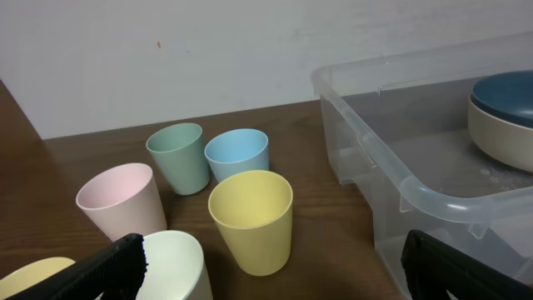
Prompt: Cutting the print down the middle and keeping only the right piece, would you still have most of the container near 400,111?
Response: yes

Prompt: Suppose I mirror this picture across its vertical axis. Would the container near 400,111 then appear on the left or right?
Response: left

